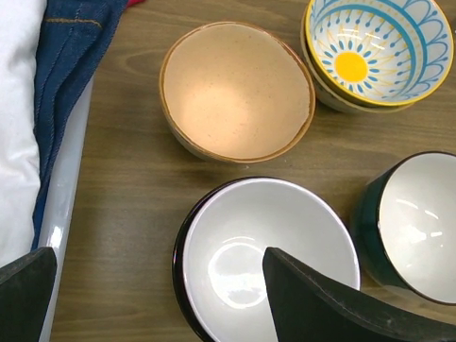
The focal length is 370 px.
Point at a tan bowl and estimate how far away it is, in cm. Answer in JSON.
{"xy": [238, 90], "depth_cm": 31.5}
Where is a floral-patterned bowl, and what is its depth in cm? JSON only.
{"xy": [380, 40], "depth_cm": 32.9}
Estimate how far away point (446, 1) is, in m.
0.39
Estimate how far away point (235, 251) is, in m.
0.28
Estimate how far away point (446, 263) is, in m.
0.29
